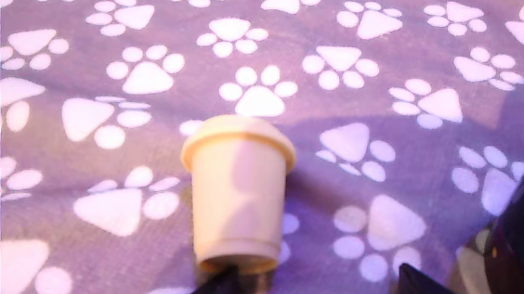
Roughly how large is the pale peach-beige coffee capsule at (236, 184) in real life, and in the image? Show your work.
Actual span ~ 4.5 cm
Opposite edges: (232, 265), (240, 116)
Span in pixels = sqrt((240 - 232)**2 + (265 - 116)**2) = 149 px
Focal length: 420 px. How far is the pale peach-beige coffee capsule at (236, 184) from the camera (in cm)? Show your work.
Distance = focal length * actual span / span in pixels = 420 * 4.5 / 149 = 12.7 cm
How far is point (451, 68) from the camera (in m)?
0.198
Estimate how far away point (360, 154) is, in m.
0.167
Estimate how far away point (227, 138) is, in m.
0.125
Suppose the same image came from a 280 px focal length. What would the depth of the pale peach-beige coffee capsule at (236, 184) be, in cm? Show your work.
Distance = focal length * actual span / span in pixels = 280 * 4.5 / 149 = 8.5 cm
